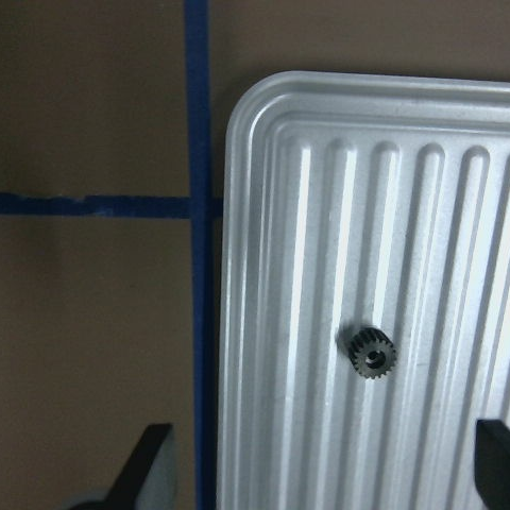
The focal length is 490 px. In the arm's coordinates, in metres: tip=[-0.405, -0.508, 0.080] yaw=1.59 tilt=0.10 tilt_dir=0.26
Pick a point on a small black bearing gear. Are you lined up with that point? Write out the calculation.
Small black bearing gear: at (372, 354)
Spot straight below the gripper: (305, 338)
Offset right in the image ≈ 0.033 m
Offset up in the image ≈ -0.008 m
Image right, in the arm's axes = (cos(yaw), sin(yaw)) = (cos(1.59), sin(1.59)) = (-0.019, 1.000)
Image up, in the arm's axes = (-sin(yaw), cos(yaw)) = (-1.000, -0.019)
Move = offset right × image right + offset up × image up = 0.033 × (-0.019, 1.000) + (-0.008) × (-1.000, -0.019) = (0.007, 0.033) m
Target = tip + move = (-0.405, -0.508) + (0.007, 0.033) = (-0.398, -0.475) m
Distance to move = √(0.007² + 0.033²) = 0.034 m
Lined up (within 0.02 m)? 0.034 ≥ 0.02, so no
